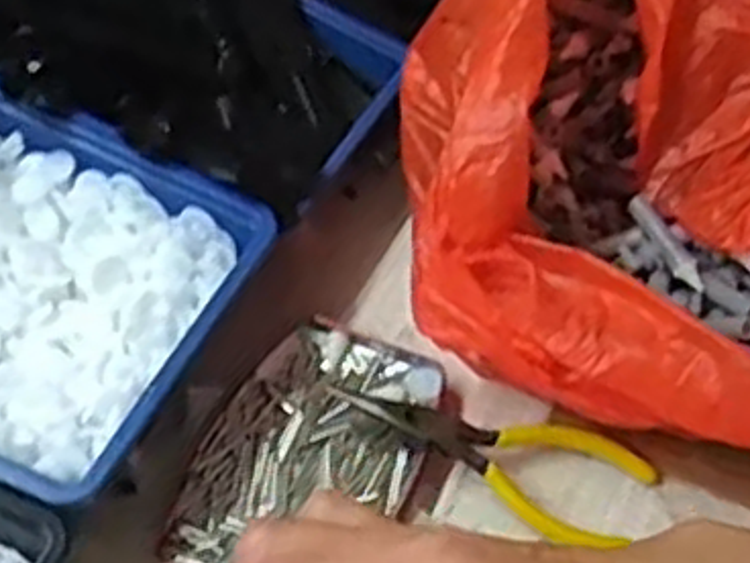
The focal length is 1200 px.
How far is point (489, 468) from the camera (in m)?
0.453
